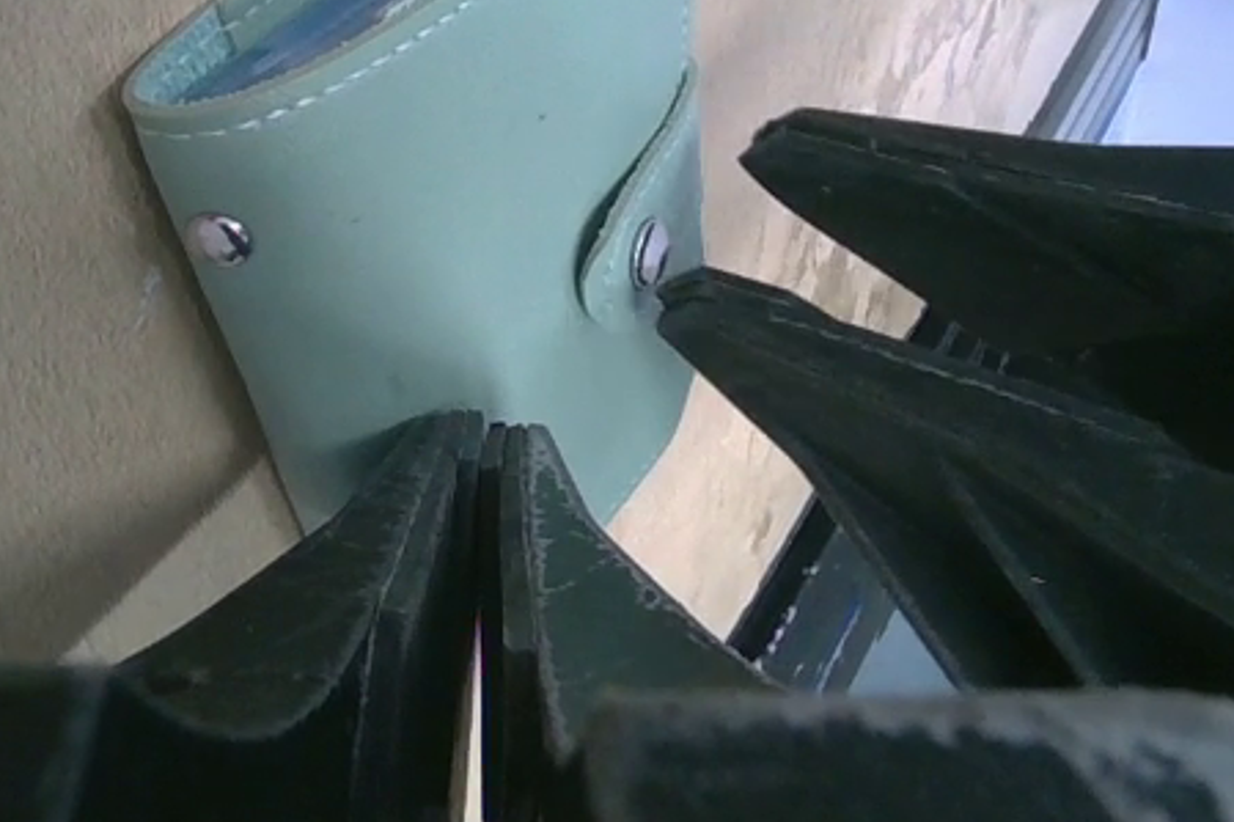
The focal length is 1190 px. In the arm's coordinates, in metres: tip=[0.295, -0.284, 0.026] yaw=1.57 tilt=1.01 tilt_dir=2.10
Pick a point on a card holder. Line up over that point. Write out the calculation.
Card holder: at (416, 111)
Spot straight below the gripper: (358, 385)
Offset right in the image ≈ -0.012 m, after correcting for the viewing angle (in raw pixels, the point is right of the landing spot)
Offset up in the image ≈ 0.045 m
Image right, in the arm's axes = (cos(yaw), sin(yaw)) = (cos(1.57), sin(1.57)) = (0.001, 1.000)
Image up, in the arm's axes = (-sin(yaw), cos(yaw)) = (-1.000, 0.001)
Move = offset right × image right + offset up × image up = -0.012 × (0.001, 1.000) + 0.045 × (-1.000, 0.001) = (-0.045, -0.012) m
Target = tip + move = (0.295, -0.284) + (-0.045, -0.012) = (0.250, -0.296) m
Distance to move = √((-0.045)² + (-0.012)²) = 0.047 m
Lined up before the move (within 0.02 m)? 0.047 ≥ 0.02, so no
